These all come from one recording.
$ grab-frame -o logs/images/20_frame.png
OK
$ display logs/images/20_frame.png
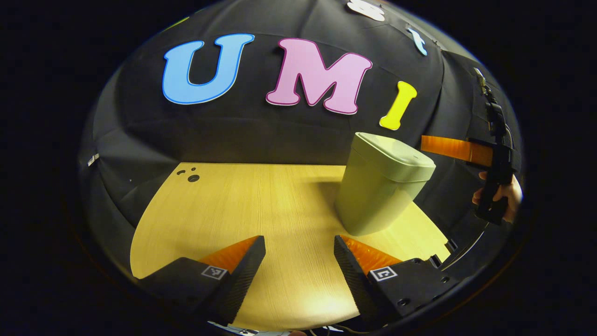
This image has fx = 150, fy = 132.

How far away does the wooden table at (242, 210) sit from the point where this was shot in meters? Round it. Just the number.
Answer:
0.42
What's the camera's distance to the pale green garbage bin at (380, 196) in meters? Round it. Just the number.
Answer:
0.29
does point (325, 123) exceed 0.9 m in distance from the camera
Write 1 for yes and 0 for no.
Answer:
0
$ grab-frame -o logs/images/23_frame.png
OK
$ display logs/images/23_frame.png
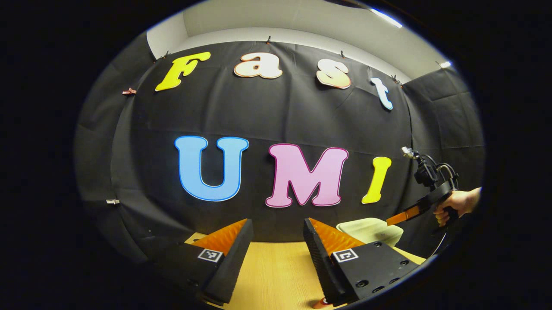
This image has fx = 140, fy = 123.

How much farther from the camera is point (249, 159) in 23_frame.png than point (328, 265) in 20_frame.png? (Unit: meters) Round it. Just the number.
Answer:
0.23
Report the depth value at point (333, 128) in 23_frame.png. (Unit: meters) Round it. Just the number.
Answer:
0.56
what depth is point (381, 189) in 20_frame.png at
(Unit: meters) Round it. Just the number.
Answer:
0.28
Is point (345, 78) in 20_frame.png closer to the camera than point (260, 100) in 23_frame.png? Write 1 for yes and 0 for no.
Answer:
1
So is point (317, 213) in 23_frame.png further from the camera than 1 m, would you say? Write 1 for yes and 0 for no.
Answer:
0
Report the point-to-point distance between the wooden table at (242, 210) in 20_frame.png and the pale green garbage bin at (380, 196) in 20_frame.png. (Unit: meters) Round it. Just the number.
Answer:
0.38
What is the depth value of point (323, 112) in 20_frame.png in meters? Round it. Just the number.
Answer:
0.50
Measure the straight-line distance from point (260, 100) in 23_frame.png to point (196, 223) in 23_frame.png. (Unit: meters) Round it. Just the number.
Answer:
0.74
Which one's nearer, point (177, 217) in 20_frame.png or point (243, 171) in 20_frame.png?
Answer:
point (177, 217) in 20_frame.png
